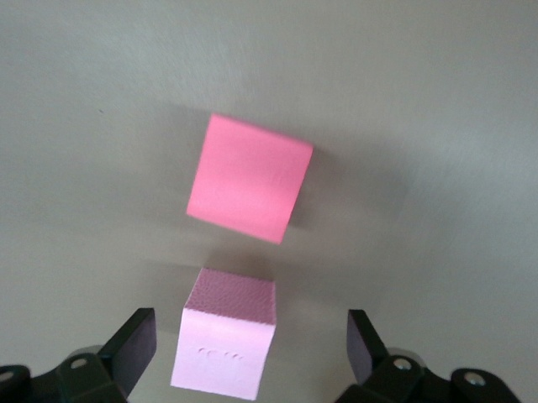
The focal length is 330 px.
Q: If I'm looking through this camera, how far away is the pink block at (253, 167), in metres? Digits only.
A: 0.184
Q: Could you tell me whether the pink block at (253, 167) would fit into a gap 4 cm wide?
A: No
